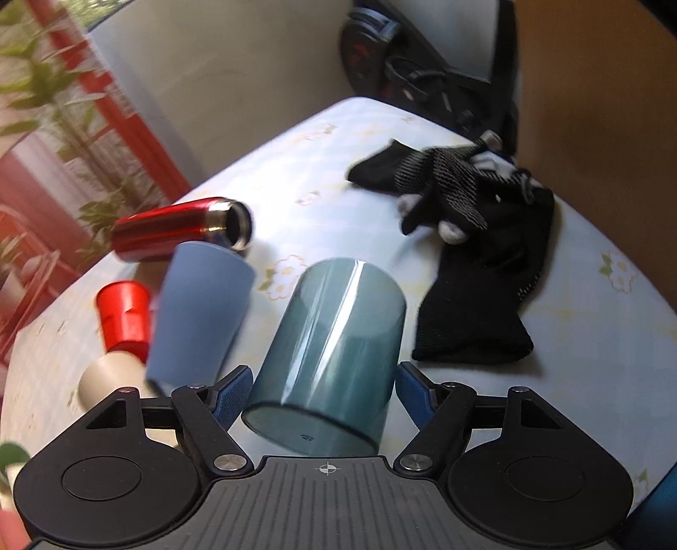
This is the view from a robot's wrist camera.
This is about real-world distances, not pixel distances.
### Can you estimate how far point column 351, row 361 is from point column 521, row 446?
About 6.7 cm.

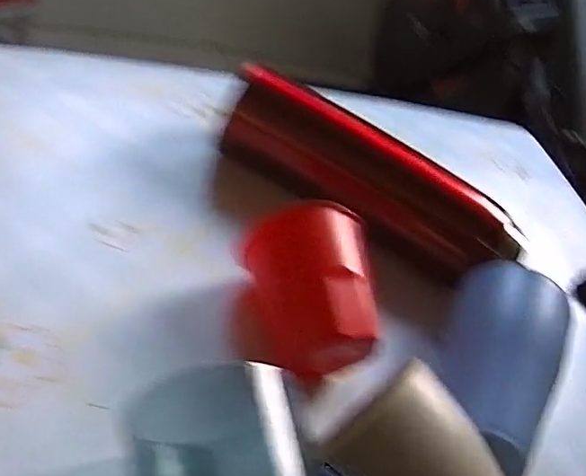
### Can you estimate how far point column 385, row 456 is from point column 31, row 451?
About 13.6 cm.

